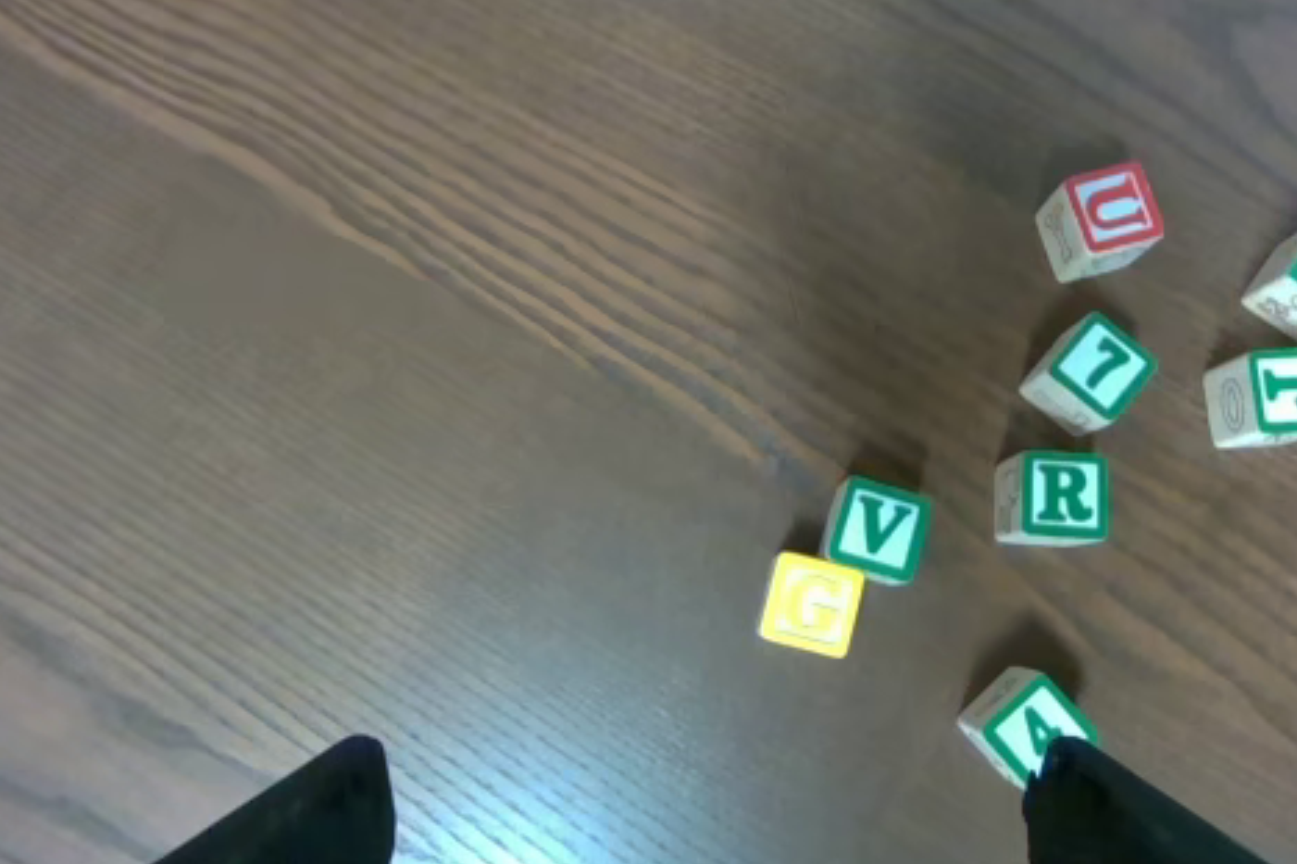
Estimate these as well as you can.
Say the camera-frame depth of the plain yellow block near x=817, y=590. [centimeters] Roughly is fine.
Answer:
30 cm
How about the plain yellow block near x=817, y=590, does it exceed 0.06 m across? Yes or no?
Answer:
no
